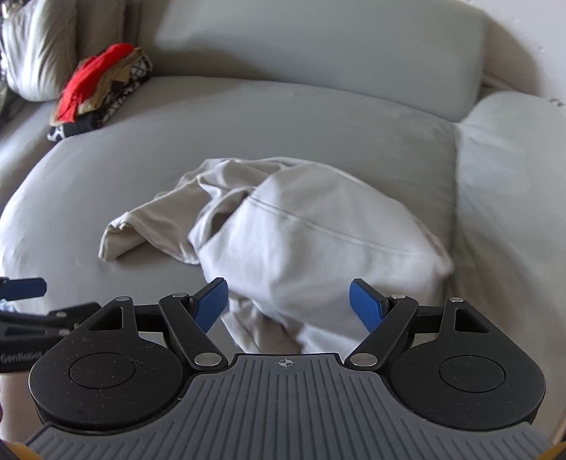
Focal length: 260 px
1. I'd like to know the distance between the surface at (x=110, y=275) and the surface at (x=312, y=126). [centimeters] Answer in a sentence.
The straight-line distance between the surface at (x=110, y=275) and the surface at (x=312, y=126) is 35.4 cm.
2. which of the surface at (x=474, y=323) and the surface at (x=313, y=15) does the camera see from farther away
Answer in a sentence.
Comparing how far the surface at (x=474, y=323) and the surface at (x=313, y=15) are from the camera, the farther is the surface at (x=313, y=15).
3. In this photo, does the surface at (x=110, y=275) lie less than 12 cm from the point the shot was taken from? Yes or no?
No.
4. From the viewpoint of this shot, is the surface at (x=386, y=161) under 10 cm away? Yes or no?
No.
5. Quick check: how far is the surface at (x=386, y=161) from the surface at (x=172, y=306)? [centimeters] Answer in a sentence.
The vector from the surface at (x=386, y=161) to the surface at (x=172, y=306) has a length of 34.4 cm.
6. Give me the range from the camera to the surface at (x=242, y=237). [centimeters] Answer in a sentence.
From the lens, the surface at (x=242, y=237) is about 20.0 cm away.
